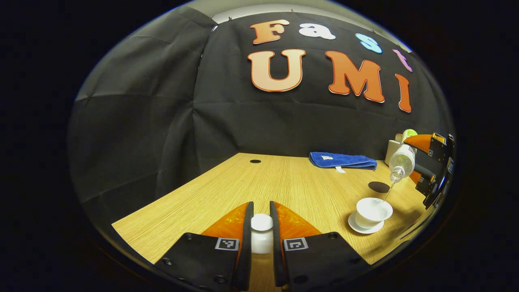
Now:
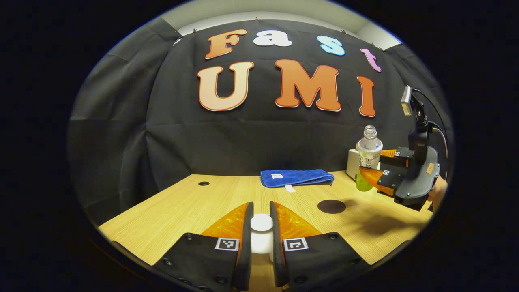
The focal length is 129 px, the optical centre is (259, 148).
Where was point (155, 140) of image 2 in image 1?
[202, 118]
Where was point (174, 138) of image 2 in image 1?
[224, 116]
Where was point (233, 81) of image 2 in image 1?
[287, 65]
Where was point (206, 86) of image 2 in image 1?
[259, 68]
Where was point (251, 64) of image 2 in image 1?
[303, 51]
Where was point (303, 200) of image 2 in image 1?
[354, 180]
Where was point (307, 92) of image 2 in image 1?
[356, 82]
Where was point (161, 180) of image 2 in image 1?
[205, 158]
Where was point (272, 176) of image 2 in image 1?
[322, 157]
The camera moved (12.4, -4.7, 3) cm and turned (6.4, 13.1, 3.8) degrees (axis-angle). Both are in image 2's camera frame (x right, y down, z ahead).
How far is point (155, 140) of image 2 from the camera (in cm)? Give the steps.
In image 1: (202, 118)
Lens distortion: too large to triangulate
Depth: about 59.4 cm
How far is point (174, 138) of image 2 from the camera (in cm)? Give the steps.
In image 1: (224, 116)
Lens distortion: too large to triangulate
Depth: about 65.2 cm
